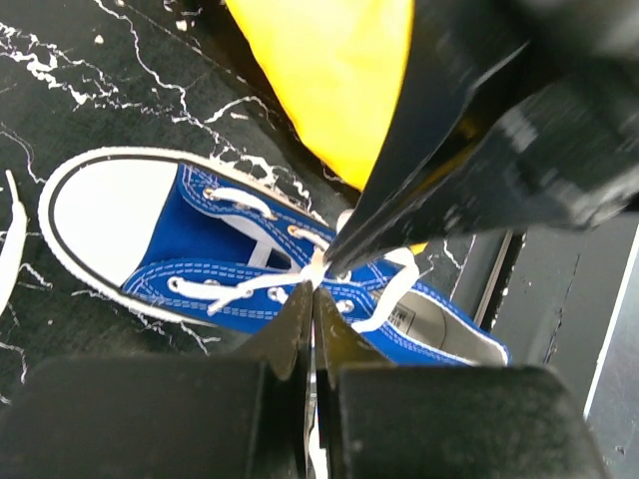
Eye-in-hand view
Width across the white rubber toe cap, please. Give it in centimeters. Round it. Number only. 5
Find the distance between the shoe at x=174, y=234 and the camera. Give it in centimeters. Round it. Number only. 19
